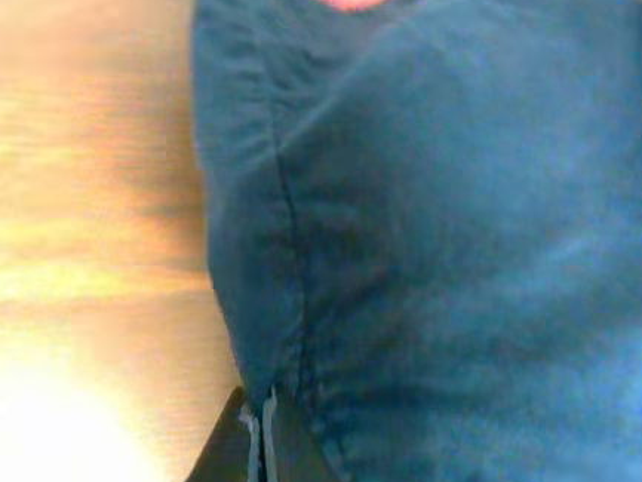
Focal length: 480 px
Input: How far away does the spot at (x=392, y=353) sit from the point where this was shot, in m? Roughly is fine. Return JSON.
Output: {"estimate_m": 0.27}
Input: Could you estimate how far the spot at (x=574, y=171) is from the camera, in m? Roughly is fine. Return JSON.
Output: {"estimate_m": 0.33}
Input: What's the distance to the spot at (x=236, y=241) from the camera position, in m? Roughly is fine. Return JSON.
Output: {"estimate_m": 0.26}
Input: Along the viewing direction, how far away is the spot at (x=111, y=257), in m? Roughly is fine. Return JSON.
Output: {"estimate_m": 0.25}
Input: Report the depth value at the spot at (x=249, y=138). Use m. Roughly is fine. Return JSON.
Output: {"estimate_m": 0.28}
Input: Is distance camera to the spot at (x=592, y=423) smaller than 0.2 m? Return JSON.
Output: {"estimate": false}
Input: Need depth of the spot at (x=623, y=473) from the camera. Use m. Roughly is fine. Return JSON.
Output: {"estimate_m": 0.29}
